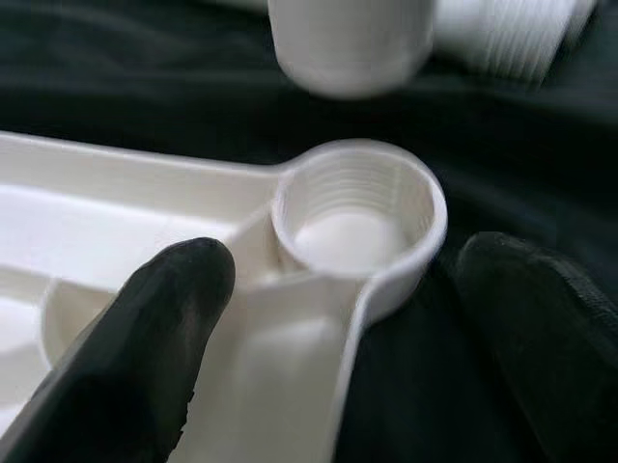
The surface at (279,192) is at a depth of 13.1 centimetres.
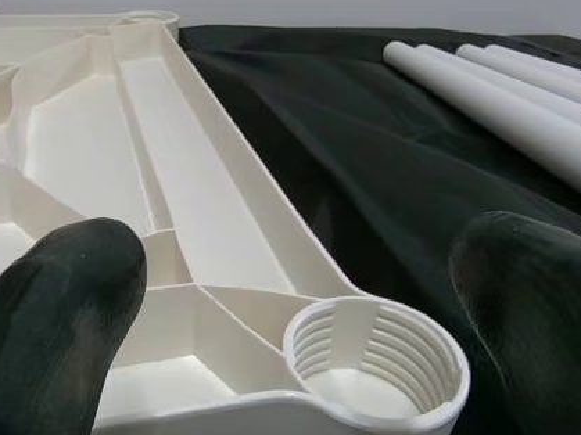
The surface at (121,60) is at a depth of 49.2 centimetres.
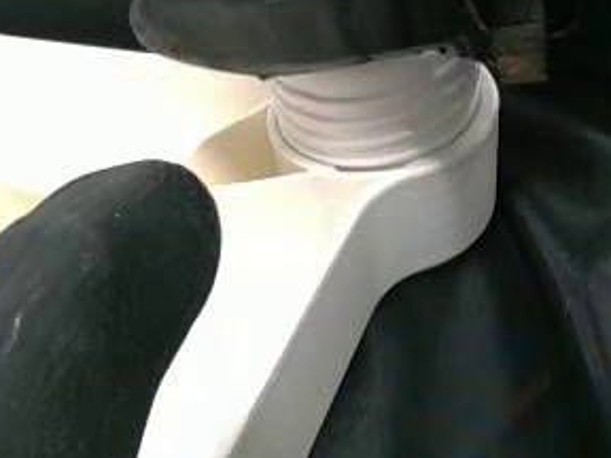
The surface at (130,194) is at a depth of 8.6 centimetres.
